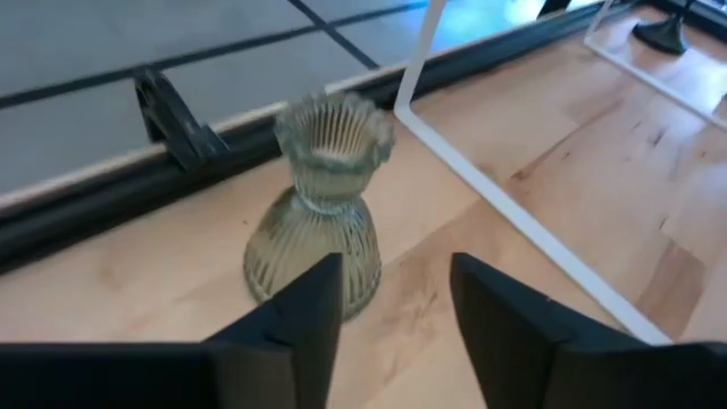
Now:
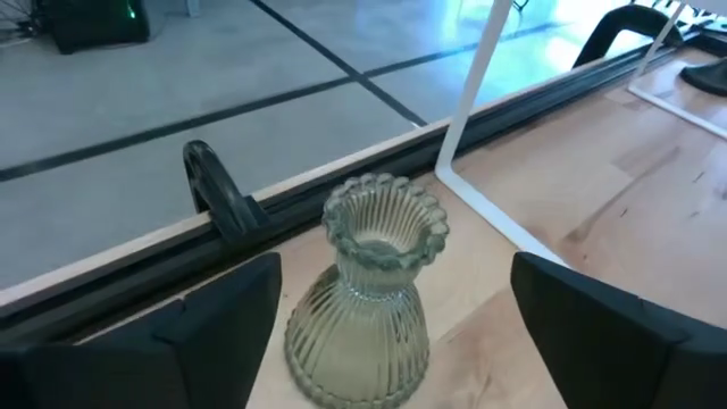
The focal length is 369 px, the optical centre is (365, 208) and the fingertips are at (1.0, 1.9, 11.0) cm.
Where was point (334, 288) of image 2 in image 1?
[289, 205]
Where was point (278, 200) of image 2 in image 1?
[237, 131]
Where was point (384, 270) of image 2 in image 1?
[333, 174]
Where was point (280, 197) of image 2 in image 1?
[238, 128]
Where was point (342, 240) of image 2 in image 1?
[293, 146]
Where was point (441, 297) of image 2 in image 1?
[394, 226]
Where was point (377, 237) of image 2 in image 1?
[329, 149]
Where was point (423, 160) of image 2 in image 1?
[381, 100]
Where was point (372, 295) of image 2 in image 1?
[324, 207]
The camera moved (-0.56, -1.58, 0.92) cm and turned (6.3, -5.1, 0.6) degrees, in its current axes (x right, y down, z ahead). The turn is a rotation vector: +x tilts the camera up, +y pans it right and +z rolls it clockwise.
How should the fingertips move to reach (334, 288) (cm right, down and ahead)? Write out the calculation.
In image 1: (289, 205)
Lens distortion: small
With the camera's turn undone = (289, 205) rotated by (-6.3, 5.1, -0.6) degrees = (323, 246)
Parallax in y = 246 − 288 = -42 px
Pixels from centre = 246 − 208 = 38 px
Depth = (focal length × move down − pixels from centre × move ahead) / parallax = (369 × (-1.58) − 38 × 0.92) / (-42) = (-583.02 − 34.96) / (-42) = -617.98 / (-42) = 14.7 cm
Right of the camera = (x − centre x) × depth / focal length = (334 − 365) × 14.7 / 369 = -1.2 cm
Down from the camera = (y − centre y) × depth / focal length = (288 − 208) × 14.7 / 369 = 3.2 cm
Offset = (right, down, depth) − fingertips = (-1.2, 3.2, 14.7) − (1.0, 1.9, 11.0) = (-2.2, 1.3, 3.7) cm
Would closing now pinch that exact spot? no
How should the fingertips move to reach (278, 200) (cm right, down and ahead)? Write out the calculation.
In image 1: (237, 131)
Lens distortion: small
With the camera's turn undone = (237, 131) rotated by (-6.3, 5.1, -0.6) degrees = (274, 175)
Parallax in y = 175 − 200 = -25 px
Pixels from centre = 175 − 208 = -33 px
Depth = (focal length × move down − pixels from centre × move ahead) / parallax = (369 × (-1.58) − (-33) × 0.92) / (-25) = (-583.02 − (-30.36)) / (-25) = -552.66 / (-25) = 22.1 cm
Right of the camera = (x − centre x) × depth / focal length = (278 − 365) × 22.1 / 369 = -5.2 cm
Down from the camera = (y − centre y) × depth / focal length = (200 − 208) × 22.1 / 369 = -0.5 cm
Offset = (right, down, depth) − fingertips = (-5.2, -0.5, 22.1) − (1.0, 1.9, 11.0) = (-6.2, -2.4, 11.1) cm
Would closing now pinch that exact spot? no
